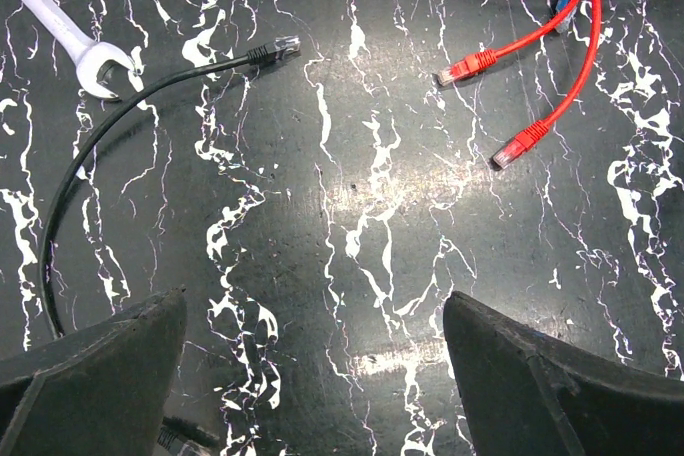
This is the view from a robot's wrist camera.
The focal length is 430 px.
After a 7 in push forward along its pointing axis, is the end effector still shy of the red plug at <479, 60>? yes
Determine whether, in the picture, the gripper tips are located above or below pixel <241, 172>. below
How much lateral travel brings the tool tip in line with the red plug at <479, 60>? right: 12.4 cm
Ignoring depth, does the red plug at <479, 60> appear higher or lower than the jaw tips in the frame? higher
